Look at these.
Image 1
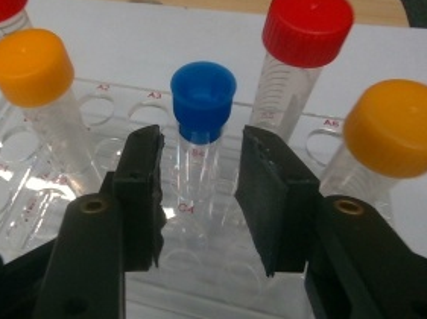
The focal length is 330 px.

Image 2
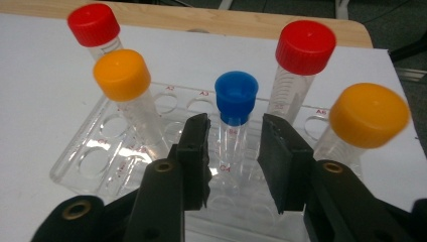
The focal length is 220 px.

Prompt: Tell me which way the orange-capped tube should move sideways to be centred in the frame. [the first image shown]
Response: Right

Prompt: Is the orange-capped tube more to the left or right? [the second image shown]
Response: Left

